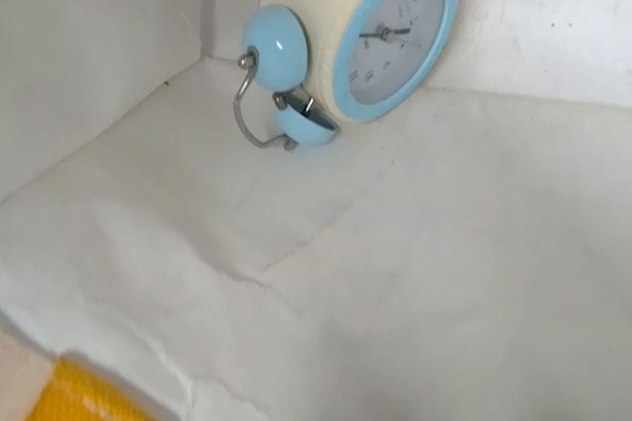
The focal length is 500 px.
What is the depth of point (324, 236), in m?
0.201
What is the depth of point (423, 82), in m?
0.254
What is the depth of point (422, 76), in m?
0.239
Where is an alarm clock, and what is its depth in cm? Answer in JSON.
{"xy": [348, 28], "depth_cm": 19.2}
